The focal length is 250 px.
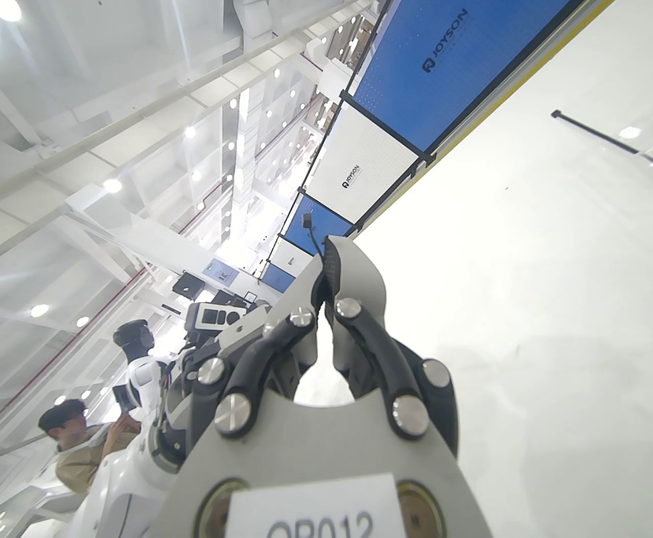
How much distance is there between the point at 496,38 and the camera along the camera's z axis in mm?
1565

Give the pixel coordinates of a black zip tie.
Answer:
[308,221]

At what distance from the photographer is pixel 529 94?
0.303 m

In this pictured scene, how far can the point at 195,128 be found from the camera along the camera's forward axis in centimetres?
630.3

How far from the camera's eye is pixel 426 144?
2.222 meters

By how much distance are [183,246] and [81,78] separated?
3924 mm

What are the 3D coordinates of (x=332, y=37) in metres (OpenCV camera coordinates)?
(0.058, -8.142, 8.504)

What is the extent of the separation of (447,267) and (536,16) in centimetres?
224.2

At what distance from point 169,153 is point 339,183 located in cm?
591.7

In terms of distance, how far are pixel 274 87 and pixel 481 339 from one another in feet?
31.822

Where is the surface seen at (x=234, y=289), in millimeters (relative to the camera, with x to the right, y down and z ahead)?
(-2199, 753, 5240)

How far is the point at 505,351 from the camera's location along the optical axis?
15.8 cm

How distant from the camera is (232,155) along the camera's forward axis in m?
7.786

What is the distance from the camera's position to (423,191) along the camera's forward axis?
44.3 centimetres

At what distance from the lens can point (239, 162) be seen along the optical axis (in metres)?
7.758

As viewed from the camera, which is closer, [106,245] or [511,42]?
[511,42]

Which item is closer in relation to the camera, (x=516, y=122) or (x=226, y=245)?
(x=516, y=122)

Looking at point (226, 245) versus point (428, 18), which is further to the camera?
point (226, 245)
